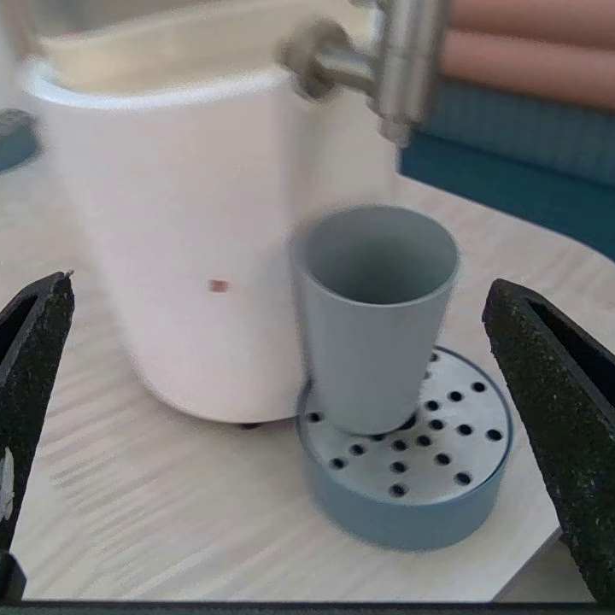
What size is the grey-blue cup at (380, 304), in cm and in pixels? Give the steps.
True span ≈ 12.7 cm
Endpoints: (372, 205), (392, 429)
Span in the image = √((392 − 372)² + (429 − 205)²) = 225 px
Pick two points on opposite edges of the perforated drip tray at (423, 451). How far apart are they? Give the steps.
True span ≈ 11.8 cm
Endpoints: (310, 485), (510, 426)
Span in the image = √((510 − 310)² + (485 − 426)²) = 209 px
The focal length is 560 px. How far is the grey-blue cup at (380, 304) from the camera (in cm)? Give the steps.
Distance from the camera = focal length × true span ÷ span in the image = 560 × 12.7 ÷ 225 = 31.6 cm
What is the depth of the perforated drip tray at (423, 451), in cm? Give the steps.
Distance from the camera = focal length × true span ÷ span in the image = 560 × 11.8 ÷ 209 = 31.6 cm
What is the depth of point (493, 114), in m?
1.20
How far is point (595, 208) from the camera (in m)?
1.05
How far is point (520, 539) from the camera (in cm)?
32.0
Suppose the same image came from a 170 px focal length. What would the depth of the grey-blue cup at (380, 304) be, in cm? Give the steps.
Distance from the camera = focal length × true span ÷ span in the image = 170 × 12.7 ÷ 225 = 9.6 cm
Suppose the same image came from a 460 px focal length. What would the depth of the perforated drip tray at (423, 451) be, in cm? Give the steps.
Distance from the camera = focal length × true span ÷ span in the image = 460 × 11.8 ÷ 209 = 26.0 cm
